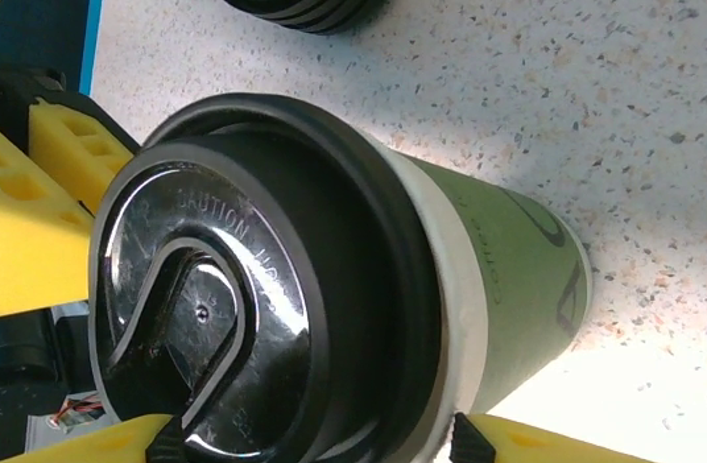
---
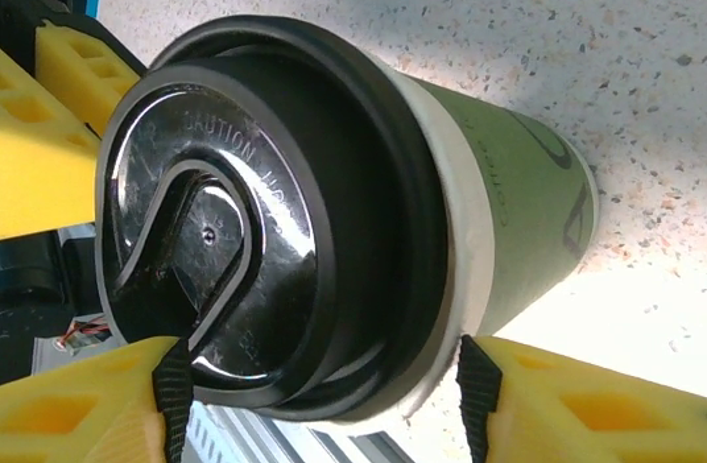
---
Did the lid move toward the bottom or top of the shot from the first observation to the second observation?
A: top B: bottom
A
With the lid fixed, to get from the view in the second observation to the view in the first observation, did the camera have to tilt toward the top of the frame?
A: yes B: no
A
